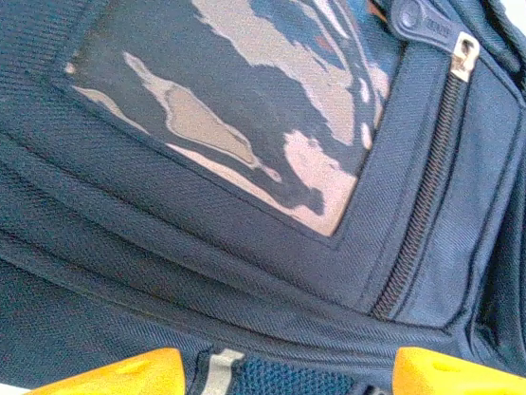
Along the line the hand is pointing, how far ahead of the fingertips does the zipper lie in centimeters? 8.2
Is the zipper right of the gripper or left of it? right
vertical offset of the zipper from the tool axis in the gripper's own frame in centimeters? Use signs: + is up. 8.1
